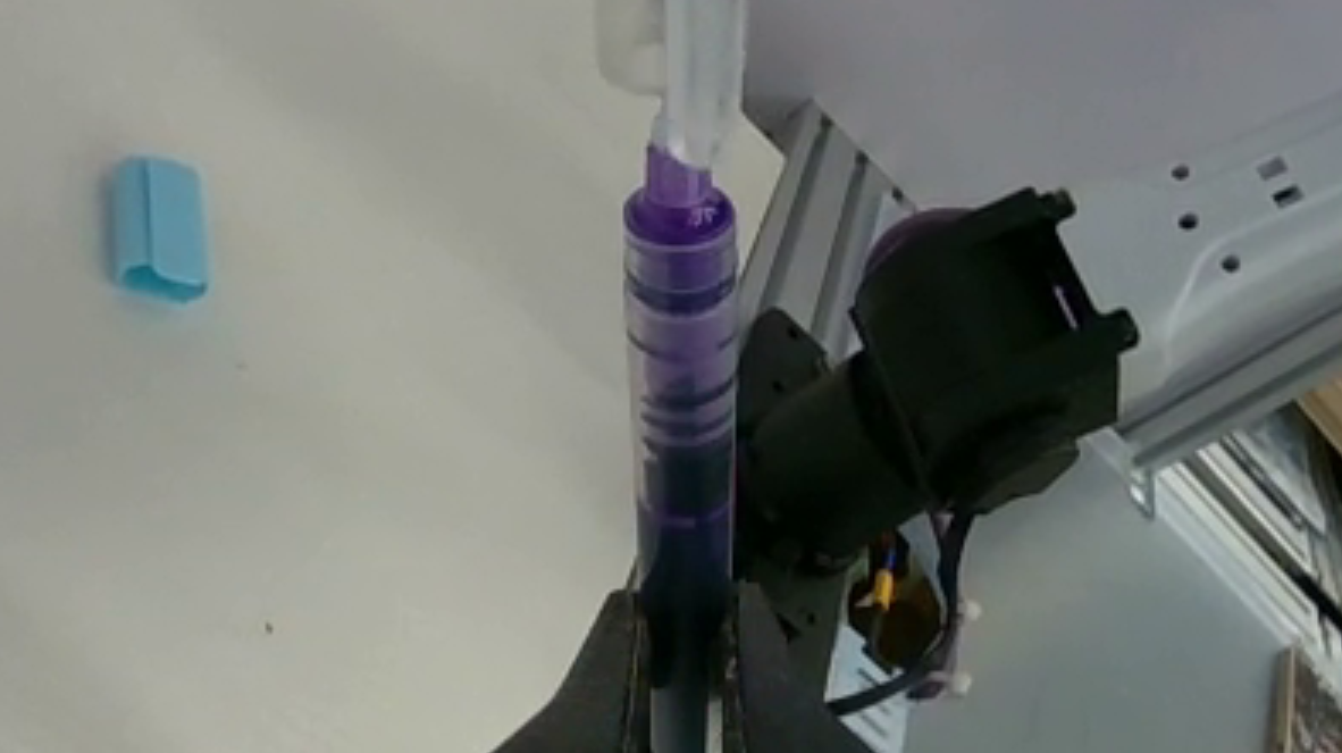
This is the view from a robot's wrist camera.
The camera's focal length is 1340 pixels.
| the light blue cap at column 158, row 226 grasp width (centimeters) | 2.3 |
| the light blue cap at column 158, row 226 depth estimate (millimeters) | 356 |
